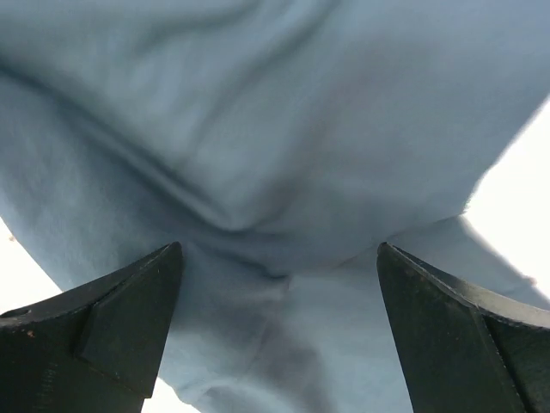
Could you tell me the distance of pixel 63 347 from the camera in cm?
6.9

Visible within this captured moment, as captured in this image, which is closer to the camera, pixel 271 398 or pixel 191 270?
pixel 191 270

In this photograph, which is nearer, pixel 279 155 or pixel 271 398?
pixel 279 155

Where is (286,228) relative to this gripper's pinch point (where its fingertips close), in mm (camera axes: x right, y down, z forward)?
(4, -10, 13)

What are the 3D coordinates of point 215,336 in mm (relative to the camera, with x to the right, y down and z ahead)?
(-32, 59, 159)

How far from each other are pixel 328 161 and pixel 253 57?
0.053 metres

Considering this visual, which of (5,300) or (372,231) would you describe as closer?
(372,231)

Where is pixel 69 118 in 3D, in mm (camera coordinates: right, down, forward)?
(-98, -43, 155)

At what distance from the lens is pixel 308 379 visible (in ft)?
0.619

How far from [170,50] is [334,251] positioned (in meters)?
0.116

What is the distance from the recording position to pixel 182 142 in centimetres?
15.2

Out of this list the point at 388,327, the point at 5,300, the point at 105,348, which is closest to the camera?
the point at 105,348

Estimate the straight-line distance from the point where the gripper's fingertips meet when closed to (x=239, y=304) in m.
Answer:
0.035

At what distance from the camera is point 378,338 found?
0.177 metres

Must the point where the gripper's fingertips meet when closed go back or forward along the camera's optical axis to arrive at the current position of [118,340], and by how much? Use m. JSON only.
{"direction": "back", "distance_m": 0.058}

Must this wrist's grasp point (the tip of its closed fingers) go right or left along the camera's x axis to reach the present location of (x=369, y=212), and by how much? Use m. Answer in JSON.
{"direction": "right", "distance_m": 0.041}

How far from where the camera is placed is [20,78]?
0.151 metres

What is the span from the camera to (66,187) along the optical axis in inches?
5.88

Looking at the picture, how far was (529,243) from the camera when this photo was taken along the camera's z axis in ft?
0.492

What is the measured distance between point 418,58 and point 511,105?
4.1 cm

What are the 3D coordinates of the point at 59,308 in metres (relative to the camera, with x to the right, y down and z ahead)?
(-0.051, 0.022, 0.077)

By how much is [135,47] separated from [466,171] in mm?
151

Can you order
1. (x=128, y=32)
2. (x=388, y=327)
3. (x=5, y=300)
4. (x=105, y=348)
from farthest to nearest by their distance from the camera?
(x=5, y=300) → (x=388, y=327) → (x=128, y=32) → (x=105, y=348)

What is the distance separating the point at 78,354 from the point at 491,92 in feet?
0.520

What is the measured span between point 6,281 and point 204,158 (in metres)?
0.173

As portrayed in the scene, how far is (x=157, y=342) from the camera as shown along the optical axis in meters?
0.120

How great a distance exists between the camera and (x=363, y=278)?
0.168 m
